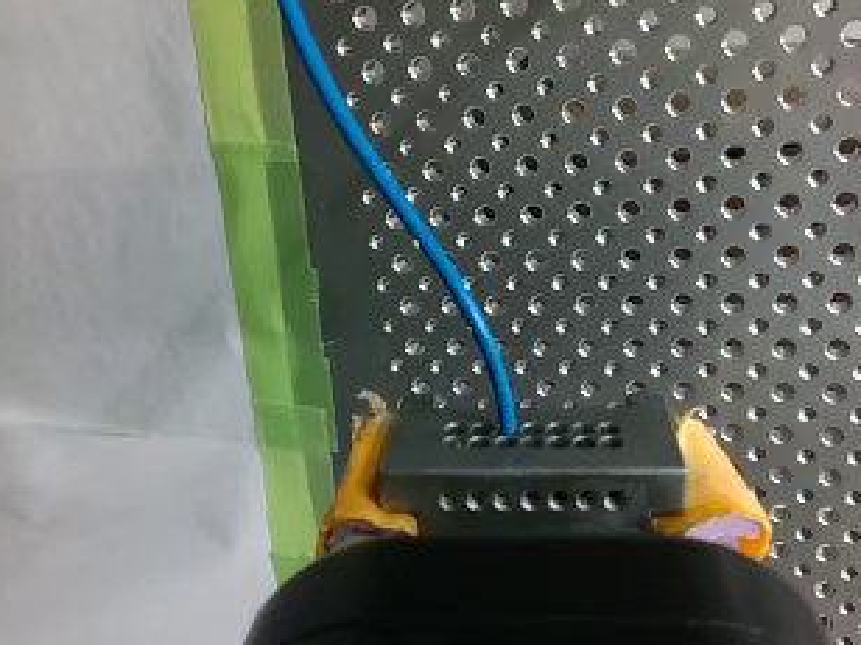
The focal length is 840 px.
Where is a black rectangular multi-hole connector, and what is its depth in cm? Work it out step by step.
Location: (577, 476)
Opposite edges: (381, 467), (683, 463)
Span in the image = √((683 - 381)² + (467 - 463)²) = 302 px
Real span ≈ 4.2 cm
Depth = focal length · real span / span in the image = 840 · 4.2 / 302 = 11.7 cm
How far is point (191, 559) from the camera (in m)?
0.479
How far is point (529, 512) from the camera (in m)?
0.115
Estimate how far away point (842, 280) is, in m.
0.329
